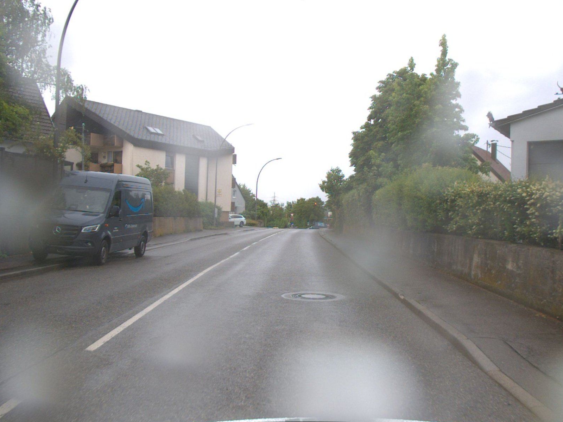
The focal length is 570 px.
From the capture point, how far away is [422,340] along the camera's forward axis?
6755 mm

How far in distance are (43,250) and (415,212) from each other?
10335mm

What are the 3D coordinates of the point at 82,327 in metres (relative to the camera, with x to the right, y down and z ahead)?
(-2.61, 1.46, 7.54)

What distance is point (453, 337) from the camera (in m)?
6.78

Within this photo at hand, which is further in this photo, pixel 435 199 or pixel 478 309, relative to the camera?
pixel 435 199

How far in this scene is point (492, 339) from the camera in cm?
628

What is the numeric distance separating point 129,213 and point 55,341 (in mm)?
11820

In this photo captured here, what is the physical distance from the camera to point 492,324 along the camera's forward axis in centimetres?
720

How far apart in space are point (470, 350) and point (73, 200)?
1451 centimetres

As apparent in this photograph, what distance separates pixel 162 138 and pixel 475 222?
161 feet

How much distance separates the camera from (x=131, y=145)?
177ft

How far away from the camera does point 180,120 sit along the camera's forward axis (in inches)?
2557

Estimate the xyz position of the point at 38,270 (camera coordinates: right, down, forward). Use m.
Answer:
(-6.39, 1.49, 15.20)

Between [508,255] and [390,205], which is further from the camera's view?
[390,205]

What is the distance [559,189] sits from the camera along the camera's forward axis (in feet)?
26.4

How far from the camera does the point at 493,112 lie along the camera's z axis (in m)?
13.4

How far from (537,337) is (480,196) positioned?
5.18 meters

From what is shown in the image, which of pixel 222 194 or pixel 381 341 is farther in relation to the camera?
pixel 222 194

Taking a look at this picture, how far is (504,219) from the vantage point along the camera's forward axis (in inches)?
396

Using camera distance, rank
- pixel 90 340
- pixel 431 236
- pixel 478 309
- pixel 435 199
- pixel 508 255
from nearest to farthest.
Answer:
pixel 90 340 → pixel 478 309 → pixel 508 255 → pixel 435 199 → pixel 431 236

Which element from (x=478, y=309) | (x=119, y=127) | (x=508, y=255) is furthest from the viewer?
(x=119, y=127)

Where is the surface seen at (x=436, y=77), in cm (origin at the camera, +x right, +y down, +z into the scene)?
(600, -493, 2171)

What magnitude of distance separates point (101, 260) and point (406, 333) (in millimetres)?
10978
